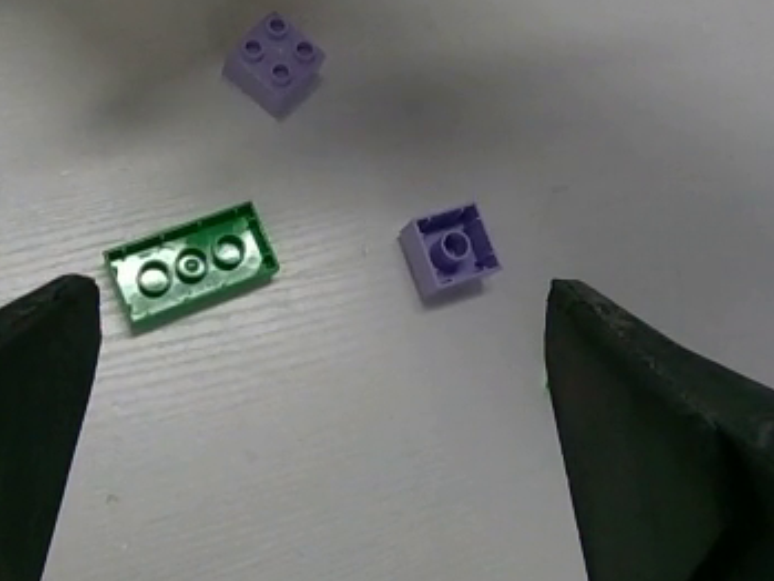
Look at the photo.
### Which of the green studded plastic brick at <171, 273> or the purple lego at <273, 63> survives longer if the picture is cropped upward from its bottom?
the purple lego

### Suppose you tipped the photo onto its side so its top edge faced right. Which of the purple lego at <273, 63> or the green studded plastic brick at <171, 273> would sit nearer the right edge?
the purple lego

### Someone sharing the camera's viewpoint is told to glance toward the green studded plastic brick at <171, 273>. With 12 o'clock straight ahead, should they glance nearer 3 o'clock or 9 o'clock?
9 o'clock

